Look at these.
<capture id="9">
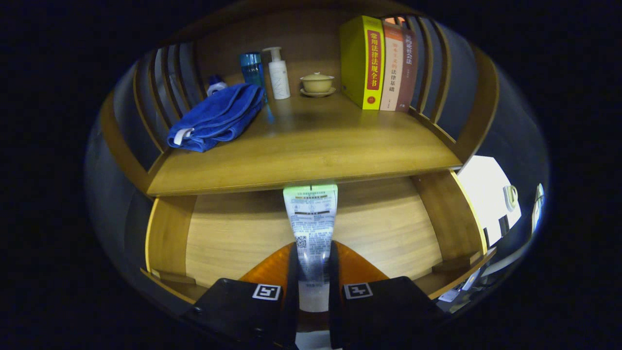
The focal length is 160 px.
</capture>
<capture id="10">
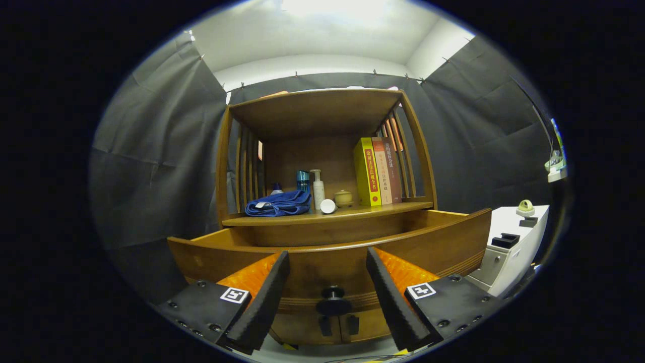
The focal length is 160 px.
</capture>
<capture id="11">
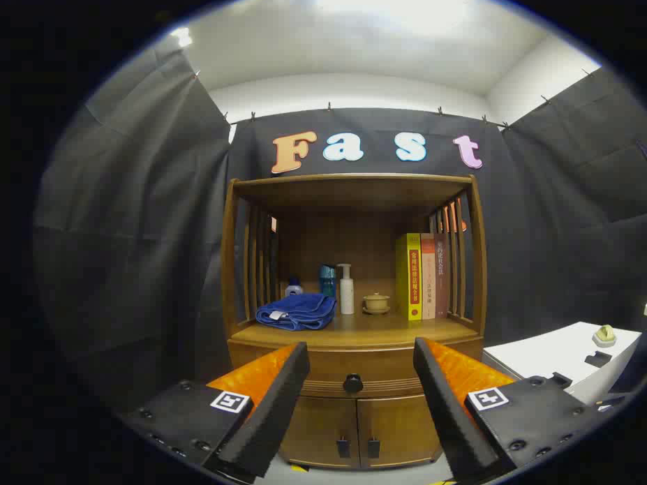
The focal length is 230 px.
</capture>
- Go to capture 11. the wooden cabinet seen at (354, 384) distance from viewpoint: 376 millimeters
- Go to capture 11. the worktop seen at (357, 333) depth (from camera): 522 millimeters
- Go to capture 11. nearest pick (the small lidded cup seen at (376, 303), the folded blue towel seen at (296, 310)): the folded blue towel
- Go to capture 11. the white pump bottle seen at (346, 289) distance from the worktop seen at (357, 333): 264 millimeters
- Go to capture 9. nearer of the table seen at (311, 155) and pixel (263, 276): pixel (263, 276)
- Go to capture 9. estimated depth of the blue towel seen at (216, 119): 204 millimeters
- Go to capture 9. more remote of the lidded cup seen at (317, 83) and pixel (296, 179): the lidded cup seen at (317, 83)
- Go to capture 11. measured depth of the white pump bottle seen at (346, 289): 777 millimeters
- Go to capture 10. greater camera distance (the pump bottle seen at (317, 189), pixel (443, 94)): pixel (443, 94)
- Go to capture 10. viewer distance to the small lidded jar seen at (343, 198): 637 millimeters
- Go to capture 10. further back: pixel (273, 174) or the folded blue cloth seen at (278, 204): pixel (273, 174)
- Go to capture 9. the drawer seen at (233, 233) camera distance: 286 millimeters
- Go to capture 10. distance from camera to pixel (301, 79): 1257 millimeters
